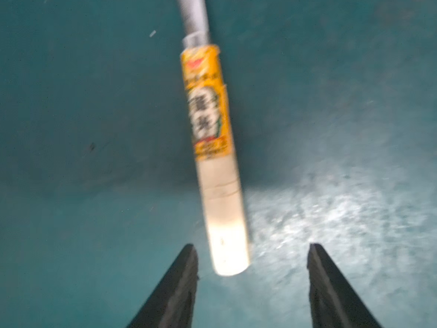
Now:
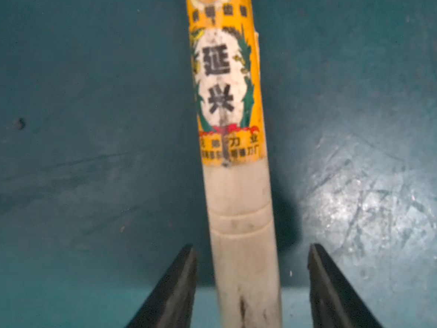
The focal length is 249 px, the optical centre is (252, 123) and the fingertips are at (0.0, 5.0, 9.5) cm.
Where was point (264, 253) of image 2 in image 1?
[234, 208]
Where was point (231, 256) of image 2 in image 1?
[214, 212]
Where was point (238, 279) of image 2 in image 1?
[218, 225]
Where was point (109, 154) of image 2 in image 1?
[142, 162]
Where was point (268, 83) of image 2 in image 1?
[235, 112]
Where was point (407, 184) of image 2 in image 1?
[326, 168]
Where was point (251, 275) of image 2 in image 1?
[227, 222]
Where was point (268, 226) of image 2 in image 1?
[237, 193]
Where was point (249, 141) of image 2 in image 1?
[221, 145]
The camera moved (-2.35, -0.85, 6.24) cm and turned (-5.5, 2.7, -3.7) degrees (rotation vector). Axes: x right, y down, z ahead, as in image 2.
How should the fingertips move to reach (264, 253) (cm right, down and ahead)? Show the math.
Match in image 1: (234, 208)
Lens distortion: small
Without the rotation = (234, 208) rotated by (5.5, -2.7, 3.7) degrees = (218, 181)
Disparity in y = 181 - 253 = -72 px
Pixels from centre = 181 - 123 = 58 px
Depth = (focal length * move down - pixels from centre * move ahead) / disparity = (249 * (-0.85) - 58 * 6.24) / (-72) = (-211.65 - 361.92) / (-72) = -573.57 / (-72) = 8.0 cm
Right of the camera: about 0.4 cm
Down from the camera: about 3.9 cm
Offset = (right, down, depth) - fingertips = (0.4, 3.9, 8.0) - (0.0, 5.0, 9.5) = (0.4, -1.1, -1.5) cm
Is that point where the fingertips would close? maybe
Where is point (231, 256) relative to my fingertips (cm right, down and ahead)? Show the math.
Match in image 1: (214, 212)
Lens distortion: small
Without the rotation = (214, 212) rotated by (5.5, -2.7, 3.7) degrees = (198, 184)
Disparity in y = 184 - 256 = -72 px
Pixels from centre = 184 - 123 = 61 px
Depth = (focal length * move down - pixels from centre * move ahead) / disparity = (249 * (-0.85) - 61 * 6.24) / (-72) = (-211.65 - 380.64) / (-72) = -592.29 / (-72) = 8.2 cm
Right of the camera: about -0.7 cm
Down from the camera: about 4.1 cm
Offset = (right, down, depth) - fingertips = (-0.7, 4.1, 8.2) - (0.0, 5.0, 9.5) = (-0.7, -0.9, -1.3) cm
Is that point where the fingertips would close? maybe
